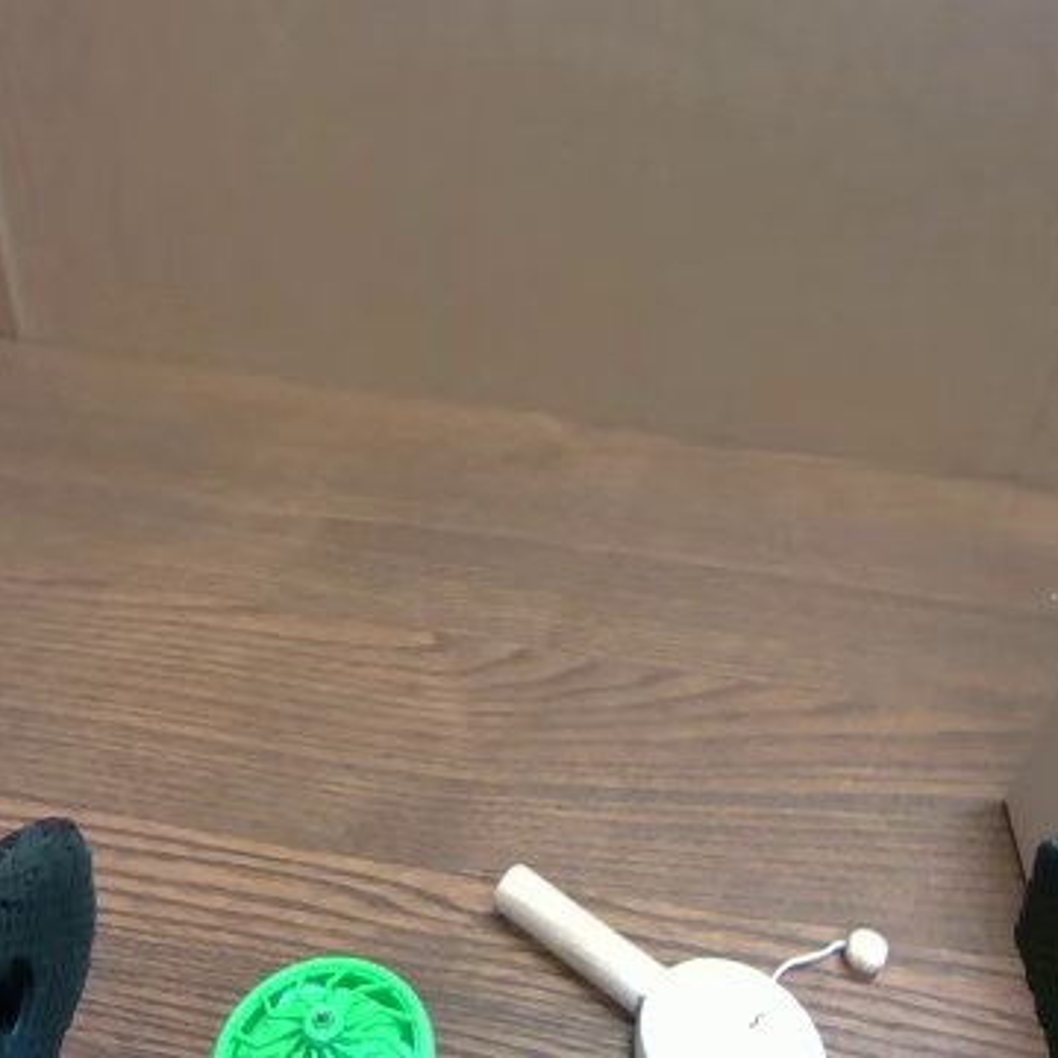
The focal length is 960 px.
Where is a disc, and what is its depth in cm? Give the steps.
Location: (336, 1009)
Edges: (239, 1008), (421, 1008)
Apparent size = 421 - 239 = 182 px
Actual size ≈ 4.4 cm
Distance = focal length · actual size / apparent size = 960 · 4.4 / 182 = 23.2 cm
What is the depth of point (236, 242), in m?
0.587
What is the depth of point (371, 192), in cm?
56.3
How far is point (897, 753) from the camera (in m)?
0.373
